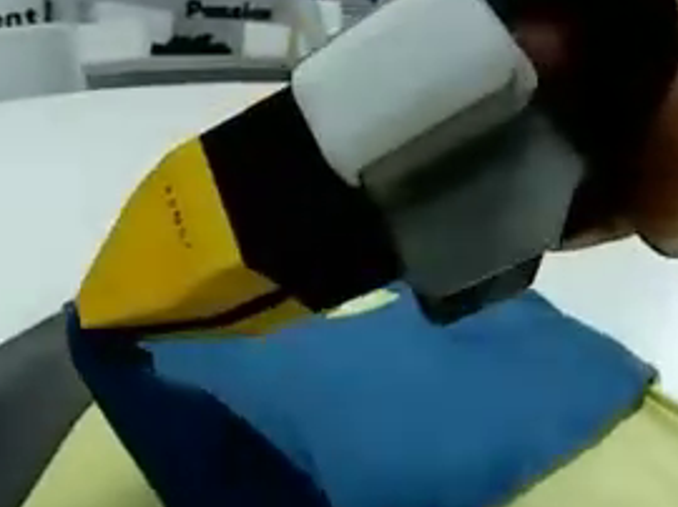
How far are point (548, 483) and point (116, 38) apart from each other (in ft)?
6.922

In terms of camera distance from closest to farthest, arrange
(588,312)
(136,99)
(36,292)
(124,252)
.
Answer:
(124,252) → (36,292) → (588,312) → (136,99)

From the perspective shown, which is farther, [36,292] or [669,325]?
[669,325]

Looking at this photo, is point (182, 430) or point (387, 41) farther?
point (182, 430)

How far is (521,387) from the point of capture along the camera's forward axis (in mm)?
238

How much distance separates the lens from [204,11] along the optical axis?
256.4 centimetres

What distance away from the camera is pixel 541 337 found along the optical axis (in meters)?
0.277

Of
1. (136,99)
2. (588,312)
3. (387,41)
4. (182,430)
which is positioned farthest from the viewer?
(136,99)

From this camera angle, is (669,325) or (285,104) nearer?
(285,104)

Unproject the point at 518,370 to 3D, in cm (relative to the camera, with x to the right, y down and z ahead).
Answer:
(9.1, 5.4, 25.0)

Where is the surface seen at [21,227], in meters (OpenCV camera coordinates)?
(-0.219, -0.024, 0.325)

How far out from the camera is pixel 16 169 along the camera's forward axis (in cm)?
44.2

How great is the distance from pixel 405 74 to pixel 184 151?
4.1 cm

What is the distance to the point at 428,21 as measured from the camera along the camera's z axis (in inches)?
2.76

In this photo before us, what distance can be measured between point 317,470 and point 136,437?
7.9 cm

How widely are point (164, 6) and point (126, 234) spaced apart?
108.77 inches

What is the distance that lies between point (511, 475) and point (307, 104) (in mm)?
170

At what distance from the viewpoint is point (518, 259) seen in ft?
0.284

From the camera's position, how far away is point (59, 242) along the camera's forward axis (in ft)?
1.025

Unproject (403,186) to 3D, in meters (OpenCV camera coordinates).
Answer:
(0.010, -0.010, 0.080)

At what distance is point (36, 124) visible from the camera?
625 millimetres

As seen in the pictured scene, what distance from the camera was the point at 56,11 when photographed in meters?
2.042

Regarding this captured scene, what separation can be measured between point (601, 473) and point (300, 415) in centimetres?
13.6
